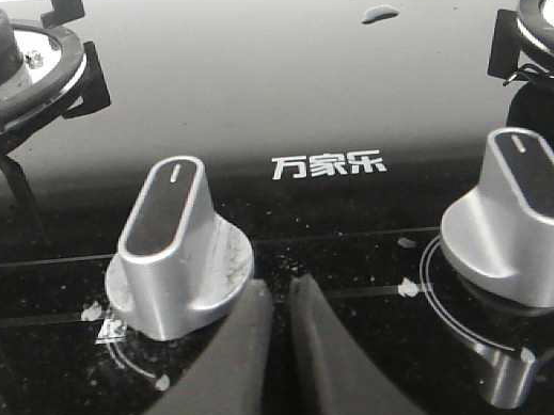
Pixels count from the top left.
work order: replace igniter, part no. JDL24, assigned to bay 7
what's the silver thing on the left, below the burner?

a stove control knob

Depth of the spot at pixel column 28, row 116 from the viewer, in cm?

27.4 centimetres, roughly.

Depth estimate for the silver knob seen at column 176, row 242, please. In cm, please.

13.8 centimetres from the camera.

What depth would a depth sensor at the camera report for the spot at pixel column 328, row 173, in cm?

Its depth is about 22.2 centimetres.

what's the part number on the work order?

JDL24

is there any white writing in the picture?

yes, there is

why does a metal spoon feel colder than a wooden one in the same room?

metal conducts heat away from your hand faster than wood does.

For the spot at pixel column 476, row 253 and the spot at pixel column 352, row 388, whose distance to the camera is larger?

Farther: the spot at pixel column 476, row 253

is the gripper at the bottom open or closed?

almost closed

